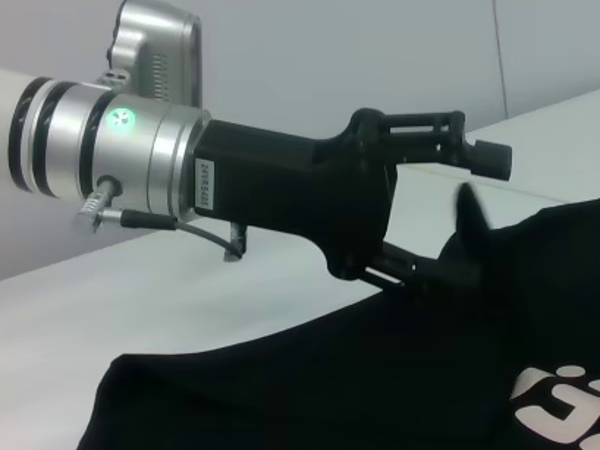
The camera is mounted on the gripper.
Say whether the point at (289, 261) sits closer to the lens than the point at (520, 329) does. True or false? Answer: false
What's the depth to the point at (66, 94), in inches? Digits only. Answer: 17.8
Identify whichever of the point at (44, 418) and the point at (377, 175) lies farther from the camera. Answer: point at (44, 418)
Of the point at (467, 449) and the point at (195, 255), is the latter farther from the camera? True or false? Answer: true
